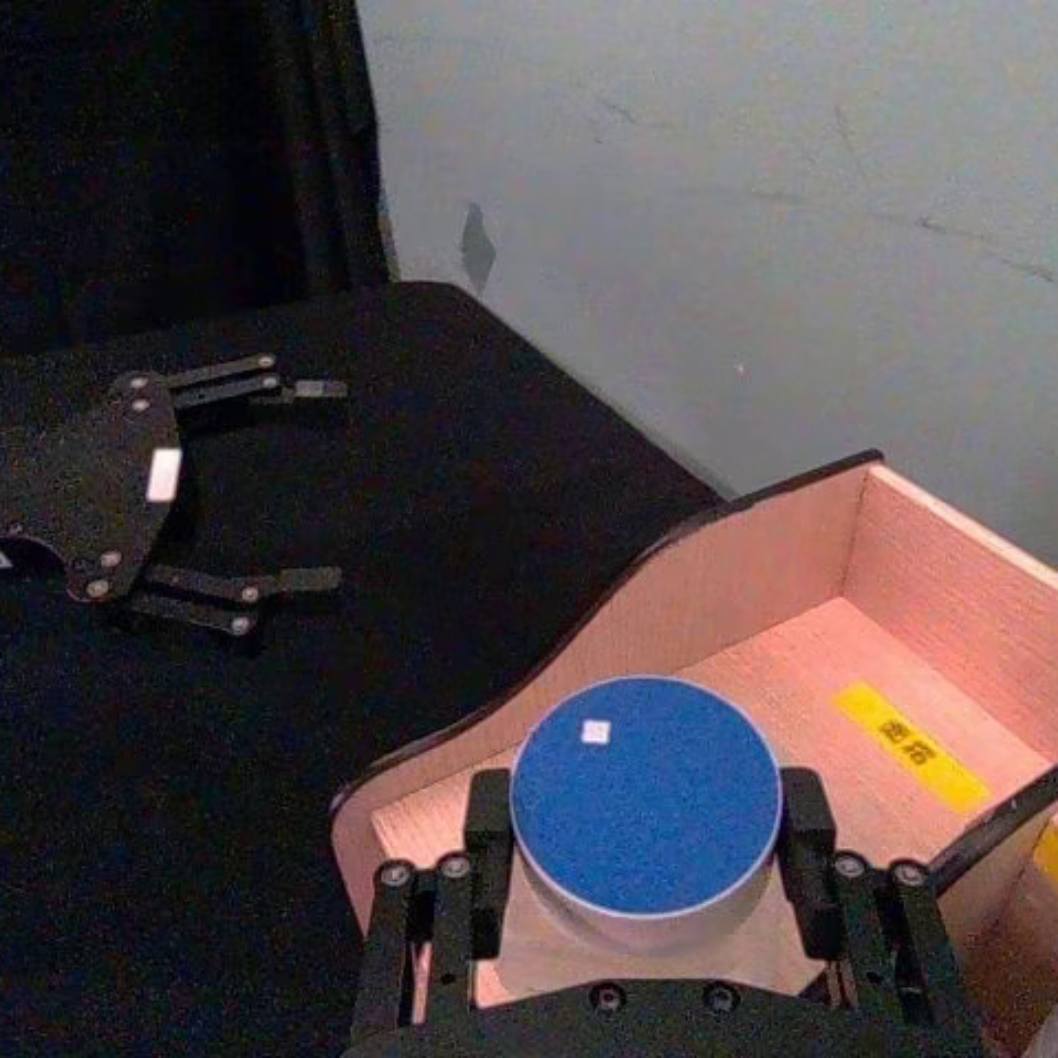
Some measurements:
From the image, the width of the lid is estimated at 46 mm.
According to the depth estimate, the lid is 148 mm from the camera.
